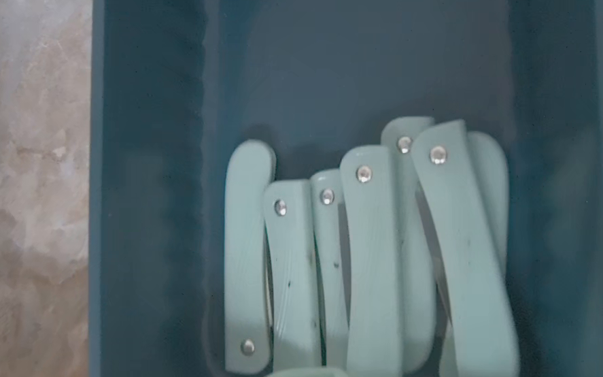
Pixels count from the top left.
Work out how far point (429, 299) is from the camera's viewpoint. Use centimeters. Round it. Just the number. 18
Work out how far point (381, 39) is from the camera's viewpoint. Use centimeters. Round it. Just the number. 20
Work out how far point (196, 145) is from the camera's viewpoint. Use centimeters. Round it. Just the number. 22
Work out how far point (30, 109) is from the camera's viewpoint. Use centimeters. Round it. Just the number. 26
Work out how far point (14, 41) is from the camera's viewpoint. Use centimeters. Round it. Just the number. 27
